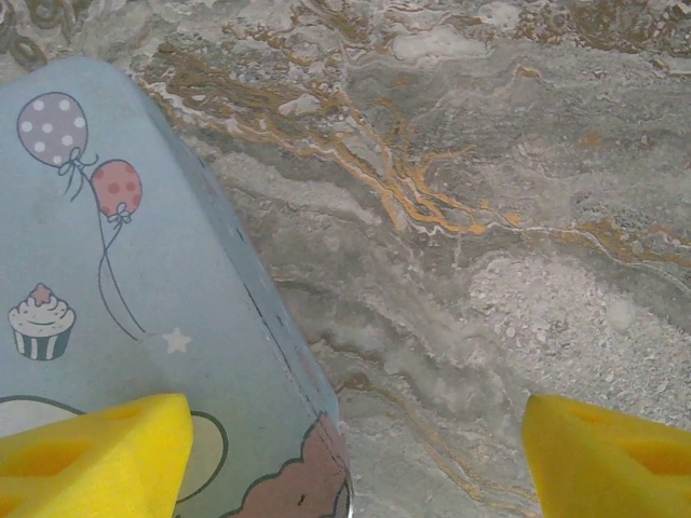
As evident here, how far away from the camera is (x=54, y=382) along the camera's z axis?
0.094 meters

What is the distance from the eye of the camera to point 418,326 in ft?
0.571

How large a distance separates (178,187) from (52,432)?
0.054 m

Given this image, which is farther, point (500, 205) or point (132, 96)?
point (500, 205)

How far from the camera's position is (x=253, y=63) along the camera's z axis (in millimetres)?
175

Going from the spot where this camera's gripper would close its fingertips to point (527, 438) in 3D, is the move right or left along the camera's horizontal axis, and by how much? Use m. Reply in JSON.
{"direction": "right", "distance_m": 0.039}

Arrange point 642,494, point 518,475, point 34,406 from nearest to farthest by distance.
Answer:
point 642,494 < point 34,406 < point 518,475

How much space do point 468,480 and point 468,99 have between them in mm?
158

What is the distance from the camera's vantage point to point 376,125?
0.578ft

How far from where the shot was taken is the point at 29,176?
0.095 metres

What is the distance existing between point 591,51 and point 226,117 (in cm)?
15.6

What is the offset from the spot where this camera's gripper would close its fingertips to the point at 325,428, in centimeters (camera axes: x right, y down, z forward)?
(-0.6, 0.4, 0.3)

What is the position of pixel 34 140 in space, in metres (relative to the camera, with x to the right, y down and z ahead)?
(-0.071, -0.027, 0.096)

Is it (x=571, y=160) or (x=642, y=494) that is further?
(x=571, y=160)

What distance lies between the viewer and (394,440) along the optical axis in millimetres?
172

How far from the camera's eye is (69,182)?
0.314 ft

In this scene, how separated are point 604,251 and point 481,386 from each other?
7.8 centimetres

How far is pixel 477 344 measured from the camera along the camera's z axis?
6.88 inches

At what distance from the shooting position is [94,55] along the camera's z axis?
0.560 feet

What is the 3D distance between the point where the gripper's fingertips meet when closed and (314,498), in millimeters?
21

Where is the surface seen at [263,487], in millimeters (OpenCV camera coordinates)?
(-18, 51, 95)

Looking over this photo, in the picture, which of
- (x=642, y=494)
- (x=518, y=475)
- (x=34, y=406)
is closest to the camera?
(x=642, y=494)

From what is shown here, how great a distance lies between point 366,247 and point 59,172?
109mm

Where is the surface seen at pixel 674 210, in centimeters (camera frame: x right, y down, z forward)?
(14.3, -2.1, 18.1)

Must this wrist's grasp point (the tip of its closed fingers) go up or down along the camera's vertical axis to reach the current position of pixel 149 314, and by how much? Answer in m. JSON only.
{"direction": "up", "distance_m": 0.022}

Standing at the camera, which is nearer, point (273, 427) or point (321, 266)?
point (273, 427)
